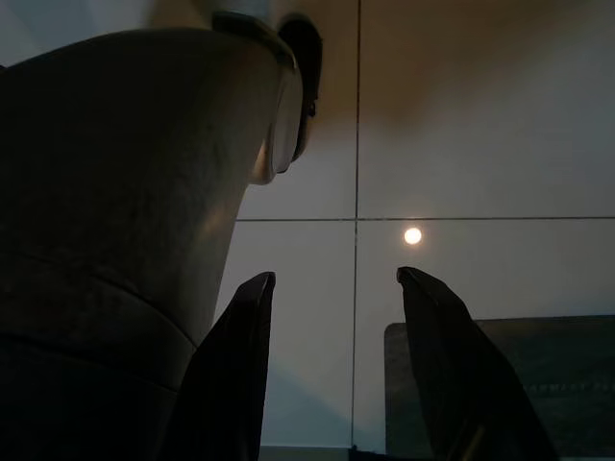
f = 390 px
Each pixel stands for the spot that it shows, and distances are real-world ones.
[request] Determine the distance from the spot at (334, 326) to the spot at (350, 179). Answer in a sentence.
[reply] The distance from the spot at (334, 326) to the spot at (350, 179) is 0.267 m.
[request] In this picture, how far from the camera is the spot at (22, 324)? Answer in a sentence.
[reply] The distance from the camera to the spot at (22, 324) is 0.079 m.
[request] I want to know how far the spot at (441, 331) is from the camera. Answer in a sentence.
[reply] The spot at (441, 331) is at a depth of 0.080 m.
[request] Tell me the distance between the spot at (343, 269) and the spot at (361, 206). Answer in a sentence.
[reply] The Euclidean distance from the spot at (343, 269) to the spot at (361, 206) measures 0.113 m.
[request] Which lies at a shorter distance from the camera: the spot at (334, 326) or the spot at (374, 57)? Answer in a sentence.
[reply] Measured from the camera, the closer of the spot at (334, 326) and the spot at (374, 57) is the spot at (374, 57).
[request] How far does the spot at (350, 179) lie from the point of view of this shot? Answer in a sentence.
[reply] Measured from the camera, the spot at (350, 179) is 0.585 m away.
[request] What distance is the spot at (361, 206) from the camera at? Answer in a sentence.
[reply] The spot at (361, 206) has a depth from the camera of 0.601 m.
